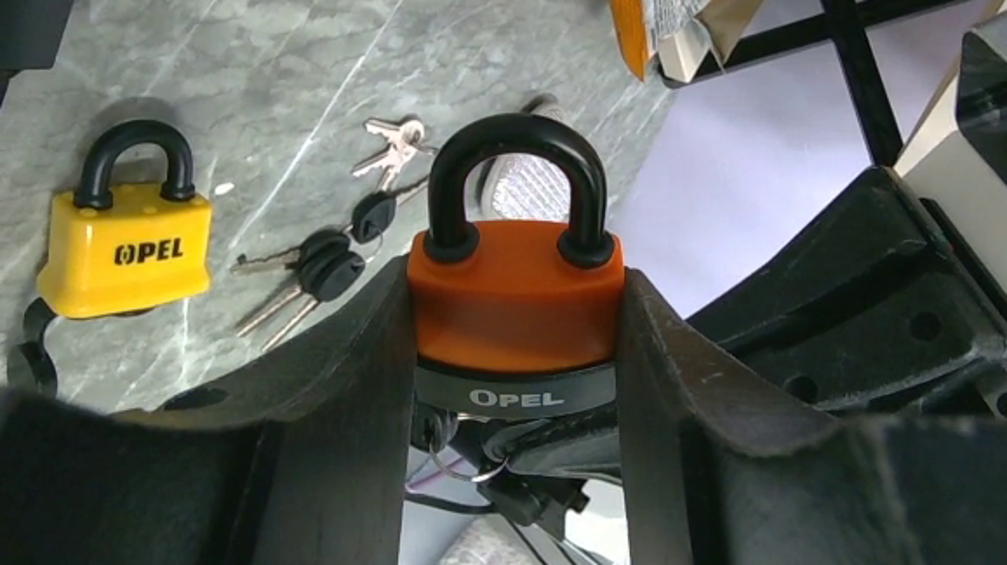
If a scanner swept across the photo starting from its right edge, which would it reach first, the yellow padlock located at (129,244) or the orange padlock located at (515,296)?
the orange padlock
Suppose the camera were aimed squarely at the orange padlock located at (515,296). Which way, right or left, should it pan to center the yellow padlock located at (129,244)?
left
